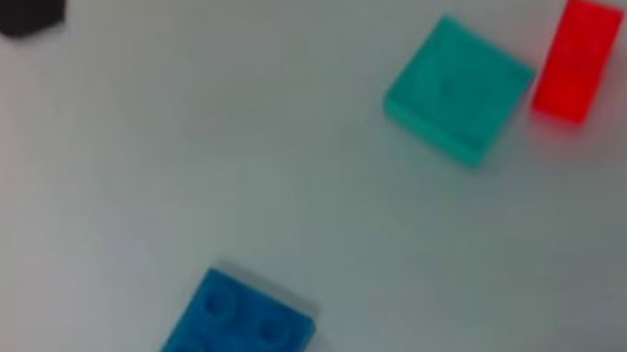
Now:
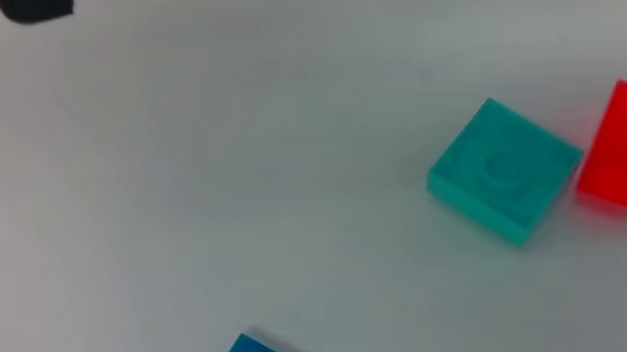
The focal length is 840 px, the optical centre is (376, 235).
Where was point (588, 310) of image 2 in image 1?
[541, 228]
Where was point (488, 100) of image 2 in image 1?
[444, 18]
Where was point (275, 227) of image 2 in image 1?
[237, 159]
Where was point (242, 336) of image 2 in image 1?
[211, 270]
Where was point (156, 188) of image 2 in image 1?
[117, 123]
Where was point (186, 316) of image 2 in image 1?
[157, 251]
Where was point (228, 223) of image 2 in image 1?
[191, 156]
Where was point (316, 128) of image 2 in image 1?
[272, 54]
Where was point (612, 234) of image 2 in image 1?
[565, 151]
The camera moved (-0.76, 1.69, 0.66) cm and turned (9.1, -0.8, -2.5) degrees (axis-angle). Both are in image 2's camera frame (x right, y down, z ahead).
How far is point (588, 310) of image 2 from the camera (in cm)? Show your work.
Same point in image 1: (541, 228)
Lens distortion: small
Without the rotation = (541, 228) rotated by (-9.1, 0.8, 2.5) degrees = (553, 370)
Parallax in y = 370 - 310 = 60 px
Pixels from centre = 370 - 235 = 135 px
Depth = (focal length * move down - pixels from centre * move ahead) / parallax = (840 * 1.69 - 135 * 0.66) / 60 = (1419.6 - 89.1) / 60 = 1330.5 / 60 = 22.2 cm
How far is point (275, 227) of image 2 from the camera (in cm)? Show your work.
Same point in image 1: (237, 159)
Lens distortion: small
Without the rotation = (237, 159) rotated by (-9.1, 0.8, 2.5) degrees = (250, 287)
Parallax in y = 287 - 227 = 60 px
Pixels from centre = 287 - 235 = 52 px
Depth = (focal length * move down - pixels from centre * move ahead) / parallax = (840 * 1.69 - 52 * 0.66) / 60 = (1419.6 - 34.32) / 60 = 1385.28 / 60 = 23.1 cm
